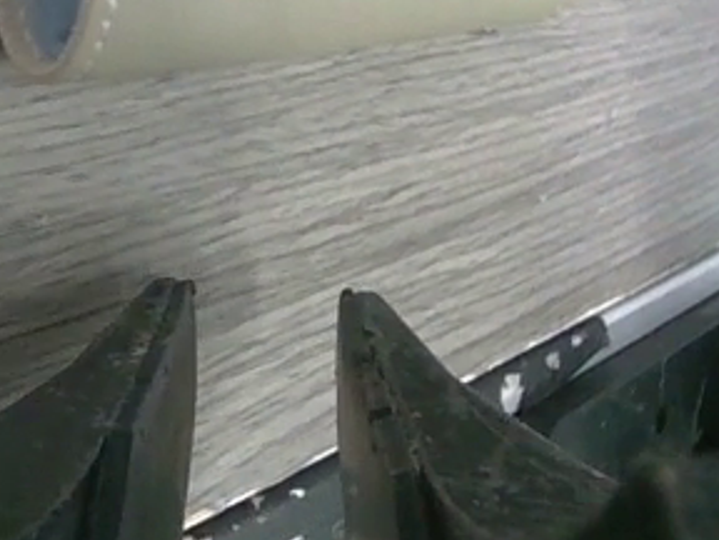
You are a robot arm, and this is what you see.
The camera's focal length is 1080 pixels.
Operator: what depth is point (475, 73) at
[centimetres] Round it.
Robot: 21 cm.
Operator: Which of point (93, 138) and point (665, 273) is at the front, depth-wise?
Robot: Point (93, 138).
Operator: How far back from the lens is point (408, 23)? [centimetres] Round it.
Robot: 15 cm.
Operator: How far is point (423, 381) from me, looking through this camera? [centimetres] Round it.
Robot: 11 cm.
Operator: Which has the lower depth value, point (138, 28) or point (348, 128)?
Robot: Point (138, 28).
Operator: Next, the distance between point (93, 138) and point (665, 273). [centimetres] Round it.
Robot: 17 cm.
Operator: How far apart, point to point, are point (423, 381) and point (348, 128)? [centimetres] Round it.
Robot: 8 cm.
